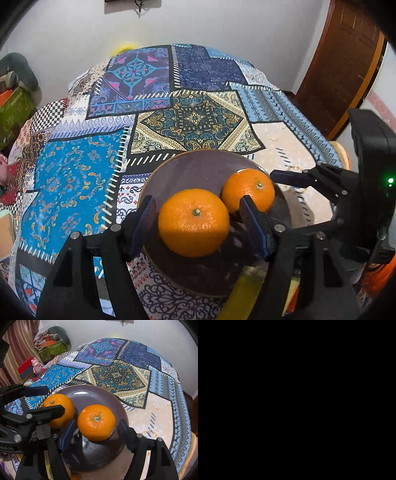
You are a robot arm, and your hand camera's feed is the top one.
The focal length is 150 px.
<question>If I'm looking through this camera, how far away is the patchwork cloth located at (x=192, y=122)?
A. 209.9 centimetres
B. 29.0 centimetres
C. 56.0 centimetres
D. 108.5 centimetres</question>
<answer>B.</answer>
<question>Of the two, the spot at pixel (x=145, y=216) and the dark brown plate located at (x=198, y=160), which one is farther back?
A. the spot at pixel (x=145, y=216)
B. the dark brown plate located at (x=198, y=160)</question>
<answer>B.</answer>
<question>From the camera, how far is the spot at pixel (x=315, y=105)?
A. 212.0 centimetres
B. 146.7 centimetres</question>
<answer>B.</answer>
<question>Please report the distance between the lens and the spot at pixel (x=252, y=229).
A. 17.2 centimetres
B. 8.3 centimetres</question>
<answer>B.</answer>
